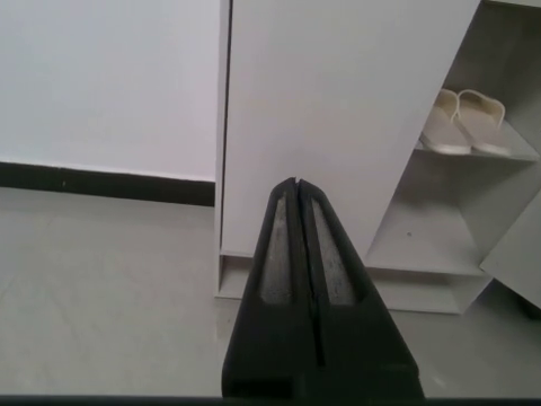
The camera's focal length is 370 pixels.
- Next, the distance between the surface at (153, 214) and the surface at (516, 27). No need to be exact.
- 72 cm.
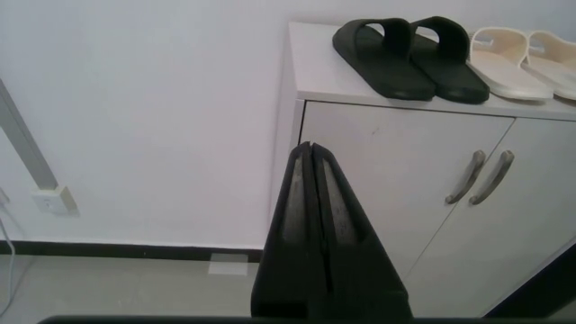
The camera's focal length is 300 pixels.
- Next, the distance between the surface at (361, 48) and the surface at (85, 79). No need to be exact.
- 49 cm.
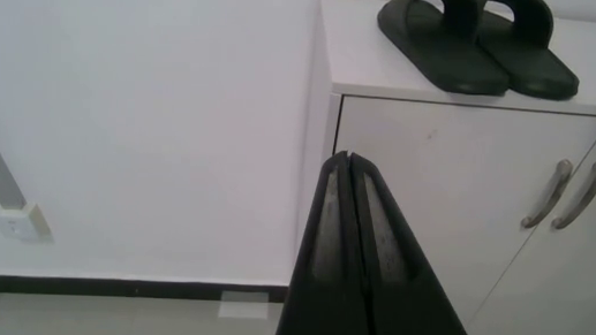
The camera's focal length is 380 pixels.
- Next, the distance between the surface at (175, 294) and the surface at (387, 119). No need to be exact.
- 72 cm.
